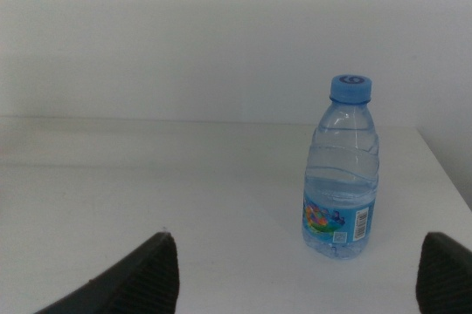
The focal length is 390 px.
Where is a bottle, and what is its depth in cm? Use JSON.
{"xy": [343, 160], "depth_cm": 32.5}
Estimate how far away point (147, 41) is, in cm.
58.8
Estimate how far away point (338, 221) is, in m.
0.345
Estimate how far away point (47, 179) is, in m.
0.476
